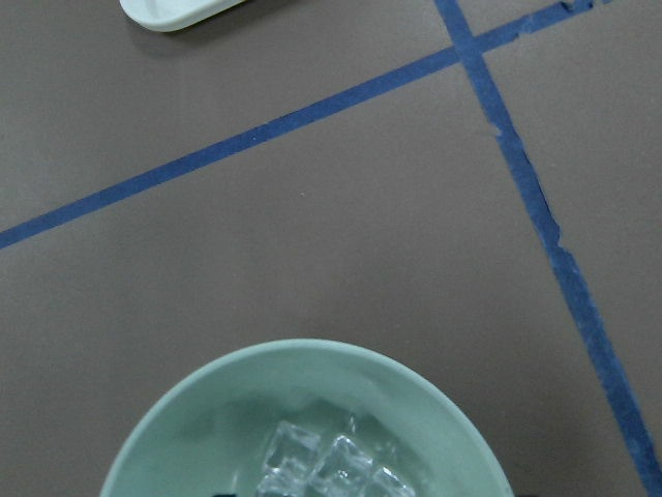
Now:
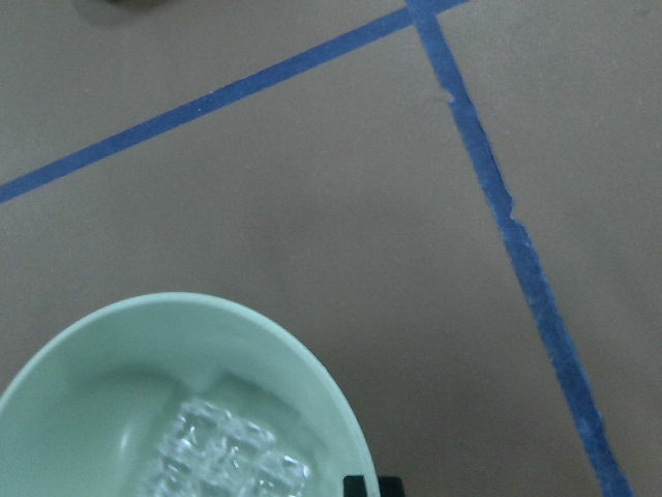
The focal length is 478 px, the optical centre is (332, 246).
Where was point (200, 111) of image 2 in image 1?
[255, 140]
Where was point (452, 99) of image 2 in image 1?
[500, 133]
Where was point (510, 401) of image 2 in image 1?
[562, 421]
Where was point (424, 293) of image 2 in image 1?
[476, 316]
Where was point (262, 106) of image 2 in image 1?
[315, 136]
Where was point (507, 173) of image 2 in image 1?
[554, 203]
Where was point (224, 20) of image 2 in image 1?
[278, 55]
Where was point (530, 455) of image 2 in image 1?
[582, 473]
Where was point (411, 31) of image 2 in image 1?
[458, 68]
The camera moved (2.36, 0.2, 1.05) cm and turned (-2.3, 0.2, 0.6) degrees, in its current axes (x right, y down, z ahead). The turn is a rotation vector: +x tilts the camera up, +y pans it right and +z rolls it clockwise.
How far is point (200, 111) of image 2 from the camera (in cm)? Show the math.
In image 1: (255, 140)
Lens distortion: small
Corrected for the turn = (255, 140) rotated by (2.3, -0.2, -0.6) degrees = (251, 120)
Shift in x = 251 - 200 = 51 px
Pixels from centre = 251 - 332 = -81 px
Depth = (focal length * move right - pixels from centre * move ahead) / shift = (478 * 2.36 - (-81) * 1.05) / 51 = (1128.08 - (-85.05)) / 51 = 1213.13 / 51 = 23.8 cm
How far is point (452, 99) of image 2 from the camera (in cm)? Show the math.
In image 1: (500, 133)
Lens distortion: small
Corrected for the turn = (500, 133) rotated by (2.3, -0.2, -0.6) degrees = (499, 111)
Shift in x = 499 - 452 = 47 px
Pixels from centre = 499 - 332 = 167 px
Depth = (focal length * move right - pixels from centre * move ahead) / shift = (478 * 2.36 - 167 * 1.05) / 47 = (1128.08 - 175.35) / 47 = 952.73 / 47 = 20.3 cm
